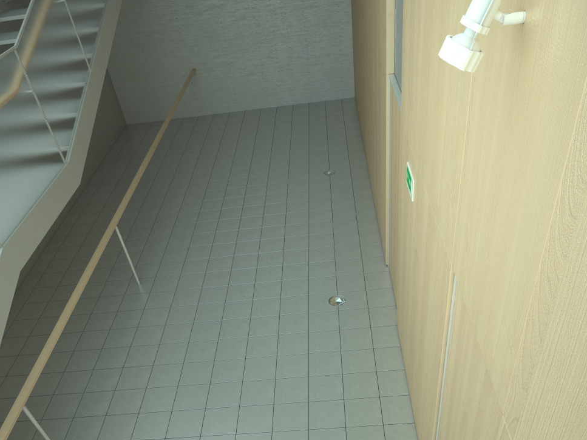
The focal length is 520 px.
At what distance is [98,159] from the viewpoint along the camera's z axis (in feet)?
32.8

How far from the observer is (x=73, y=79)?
6037 mm

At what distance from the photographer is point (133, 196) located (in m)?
8.68

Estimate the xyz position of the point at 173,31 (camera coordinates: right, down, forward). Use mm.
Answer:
(-2198, -3288, 10882)

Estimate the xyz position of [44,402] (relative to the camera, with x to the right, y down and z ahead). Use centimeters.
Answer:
(-248, 175, 487)

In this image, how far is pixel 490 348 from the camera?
187cm

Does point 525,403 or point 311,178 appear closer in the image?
point 525,403

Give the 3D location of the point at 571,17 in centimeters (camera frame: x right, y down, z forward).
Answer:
(61, -42, 129)

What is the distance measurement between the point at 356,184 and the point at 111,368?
4518 mm

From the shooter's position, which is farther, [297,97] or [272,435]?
[297,97]

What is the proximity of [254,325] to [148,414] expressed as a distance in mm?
1497

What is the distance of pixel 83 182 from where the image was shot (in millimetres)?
9220

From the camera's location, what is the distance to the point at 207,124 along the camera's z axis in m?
11.1

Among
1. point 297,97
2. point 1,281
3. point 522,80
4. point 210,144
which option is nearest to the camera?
point 522,80

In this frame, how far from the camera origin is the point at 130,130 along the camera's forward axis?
11397mm

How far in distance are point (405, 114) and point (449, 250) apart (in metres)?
1.65

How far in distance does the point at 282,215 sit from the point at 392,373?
3.42 m

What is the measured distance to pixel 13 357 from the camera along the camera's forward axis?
5542mm

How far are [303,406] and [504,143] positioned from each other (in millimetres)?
3297

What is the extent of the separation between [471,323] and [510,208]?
789 millimetres

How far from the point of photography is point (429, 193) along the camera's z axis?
3.12 meters

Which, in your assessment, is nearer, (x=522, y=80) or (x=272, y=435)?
(x=522, y=80)

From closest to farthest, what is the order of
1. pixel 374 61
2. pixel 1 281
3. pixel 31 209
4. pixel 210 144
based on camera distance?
pixel 1 281, pixel 31 209, pixel 374 61, pixel 210 144
